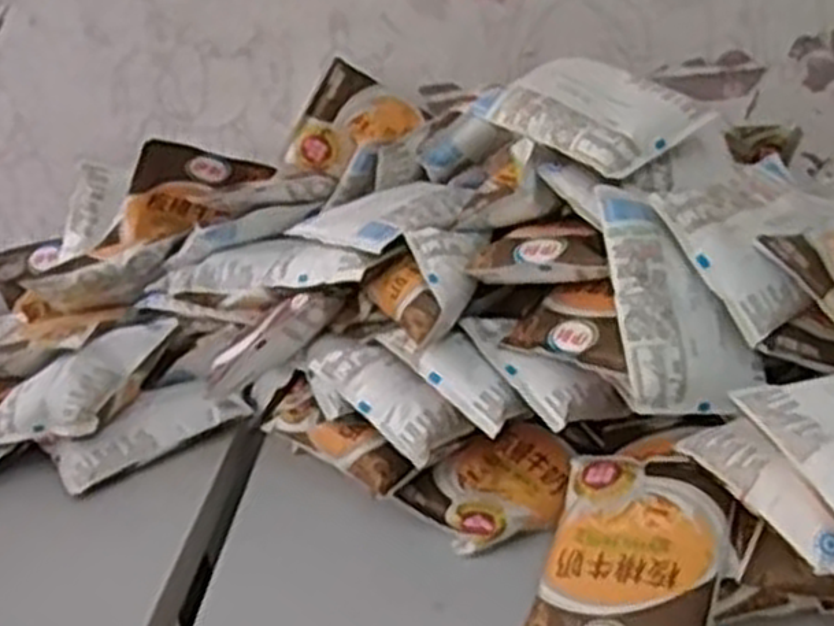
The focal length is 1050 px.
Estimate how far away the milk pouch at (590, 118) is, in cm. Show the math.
Endpoints: (489, 118), (717, 114)
Physical size ≈ 14.1 cm
Size in pixels = √((717 - 489)² + (118 - 114)²) = 228 px
Distance = focal length · physical size / size in pixels = 1050 · 14.1 / 228 = 64.9 cm
